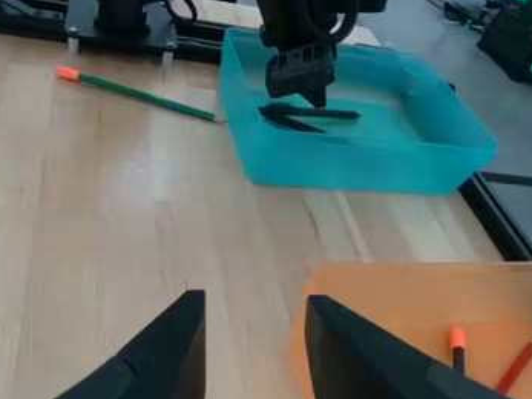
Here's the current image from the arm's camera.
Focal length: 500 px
Query: If this image were displayed normally, would the part of the blue bin seen at [416, 145] show up on the right or left half?
Result: Right
Query: After a horizontal flip of this photo, the red stick seen at [529, 349] would be on which side of the gripper: left or right?
Result: Left
Query: Which side of the frame should the arm head for if it wants to touch the red stick seen at [529, 349]: right or left?
Result: Right
